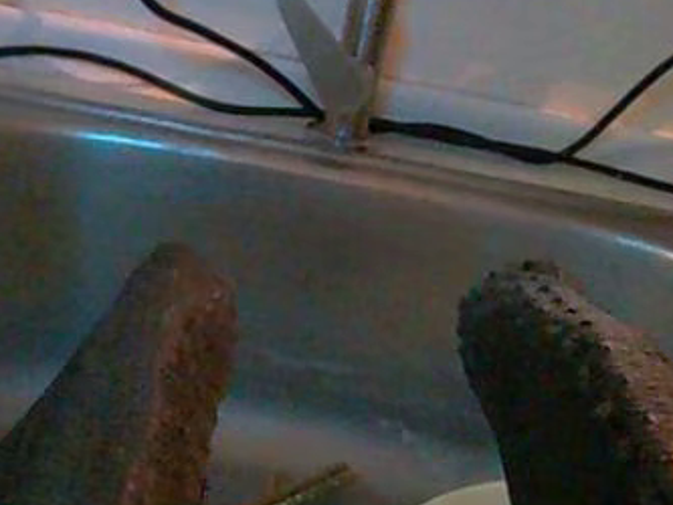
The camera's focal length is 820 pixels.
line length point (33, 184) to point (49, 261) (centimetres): 4.4
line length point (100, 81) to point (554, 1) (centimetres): 29.1
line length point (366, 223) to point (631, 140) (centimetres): 20.7
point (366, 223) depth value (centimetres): 45.7
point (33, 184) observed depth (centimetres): 42.5
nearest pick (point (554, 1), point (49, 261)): point (49, 261)
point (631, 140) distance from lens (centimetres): 54.3
